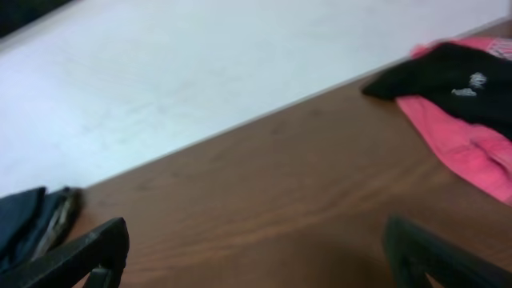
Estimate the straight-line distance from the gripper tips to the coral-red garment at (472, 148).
0.344 metres
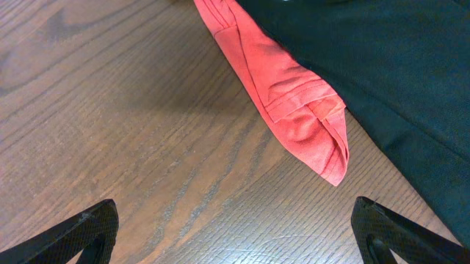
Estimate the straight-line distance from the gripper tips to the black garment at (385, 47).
0.228 metres
